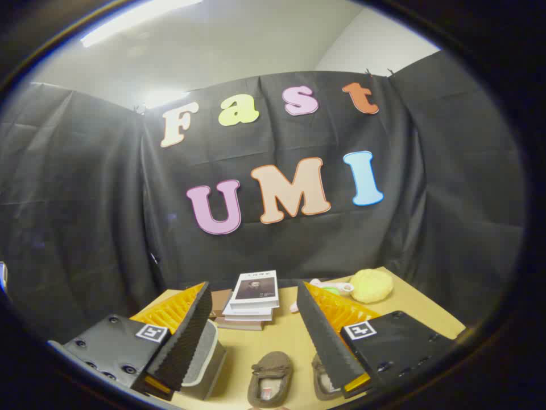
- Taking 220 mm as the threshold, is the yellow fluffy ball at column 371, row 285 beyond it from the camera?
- yes
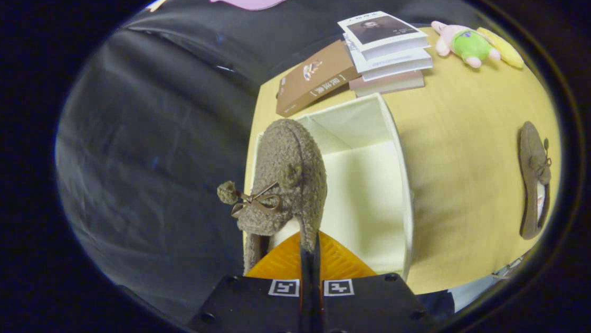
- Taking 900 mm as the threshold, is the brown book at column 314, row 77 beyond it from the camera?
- no
